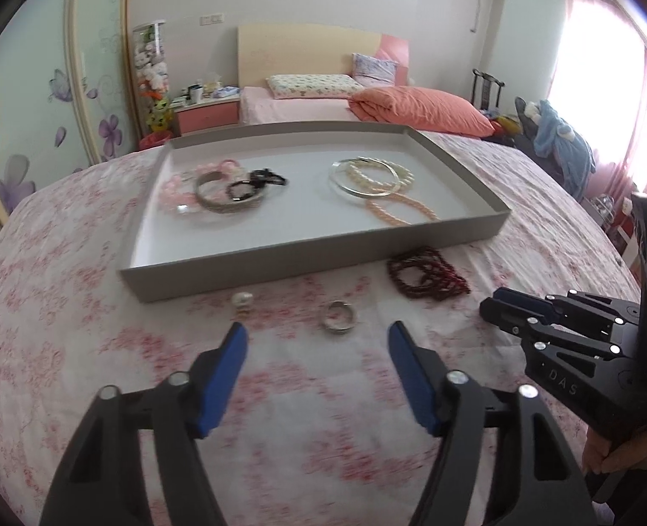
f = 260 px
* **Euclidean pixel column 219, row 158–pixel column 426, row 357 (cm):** 28.7
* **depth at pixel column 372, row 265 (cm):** 18.6
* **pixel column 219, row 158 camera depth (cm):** 26.8
